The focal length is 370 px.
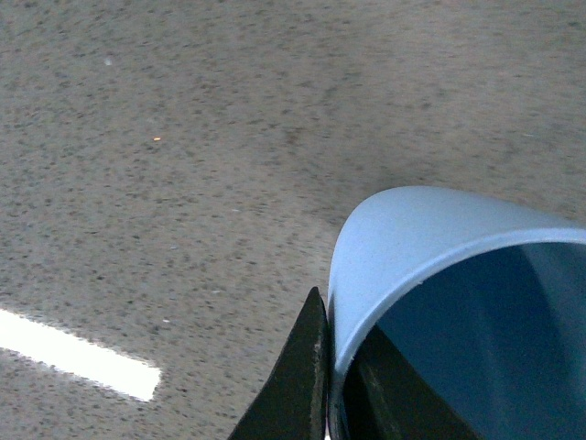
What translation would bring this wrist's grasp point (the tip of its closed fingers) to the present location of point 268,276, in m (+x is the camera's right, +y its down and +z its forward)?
(-0.022, 0.007, 0.101)

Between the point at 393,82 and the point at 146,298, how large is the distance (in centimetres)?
18.3

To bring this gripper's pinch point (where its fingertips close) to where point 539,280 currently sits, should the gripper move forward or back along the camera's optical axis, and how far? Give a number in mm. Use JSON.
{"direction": "forward", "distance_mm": 19}

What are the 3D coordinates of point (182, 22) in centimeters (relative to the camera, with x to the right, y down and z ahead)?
(-6.2, -11.4, 20.3)

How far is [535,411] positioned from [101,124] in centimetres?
23.2

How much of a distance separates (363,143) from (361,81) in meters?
0.035

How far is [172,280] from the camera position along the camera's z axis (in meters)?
0.202

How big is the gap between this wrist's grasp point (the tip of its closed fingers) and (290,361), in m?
0.033

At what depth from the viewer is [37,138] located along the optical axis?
202 mm

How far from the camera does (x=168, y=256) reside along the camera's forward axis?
20.2 centimetres

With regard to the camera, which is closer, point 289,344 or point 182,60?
point 289,344

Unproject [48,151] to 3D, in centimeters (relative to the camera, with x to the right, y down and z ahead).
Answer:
(-13.6, -4.1, 20.2)

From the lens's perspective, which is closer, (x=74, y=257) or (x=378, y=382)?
(x=378, y=382)

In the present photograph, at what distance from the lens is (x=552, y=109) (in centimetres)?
20.5

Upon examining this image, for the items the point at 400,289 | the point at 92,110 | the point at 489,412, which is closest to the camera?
the point at 400,289

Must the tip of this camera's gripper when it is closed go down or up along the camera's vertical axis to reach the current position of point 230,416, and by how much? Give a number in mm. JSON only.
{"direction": "down", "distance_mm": 86}

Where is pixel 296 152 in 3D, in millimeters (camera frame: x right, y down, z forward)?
(2, -40, 203)

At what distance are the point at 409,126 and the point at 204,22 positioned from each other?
129 millimetres

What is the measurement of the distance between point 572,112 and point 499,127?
4.3cm

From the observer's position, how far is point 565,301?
0.112 m

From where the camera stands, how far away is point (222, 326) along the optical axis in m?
0.203

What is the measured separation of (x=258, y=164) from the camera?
7.99 inches

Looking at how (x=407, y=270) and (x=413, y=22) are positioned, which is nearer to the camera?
(x=407, y=270)

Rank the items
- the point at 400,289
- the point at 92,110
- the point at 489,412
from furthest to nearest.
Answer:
the point at 92,110 > the point at 489,412 > the point at 400,289

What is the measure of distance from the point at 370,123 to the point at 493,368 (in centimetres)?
13.4

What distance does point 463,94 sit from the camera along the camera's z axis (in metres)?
0.205

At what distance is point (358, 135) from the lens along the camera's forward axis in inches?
8.01
